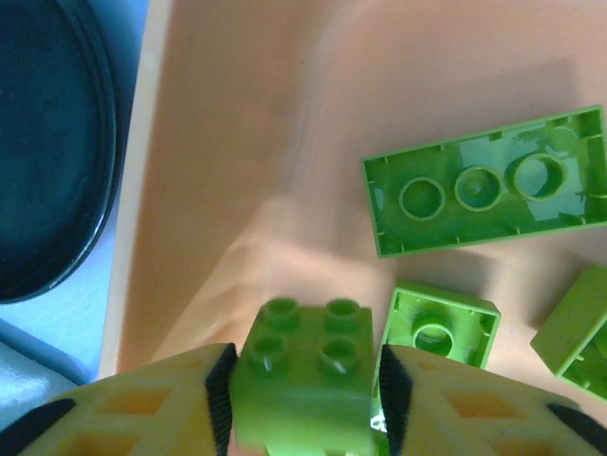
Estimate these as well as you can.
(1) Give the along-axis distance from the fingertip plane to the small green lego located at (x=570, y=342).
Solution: 1 centimeter
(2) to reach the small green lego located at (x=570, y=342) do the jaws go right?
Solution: yes
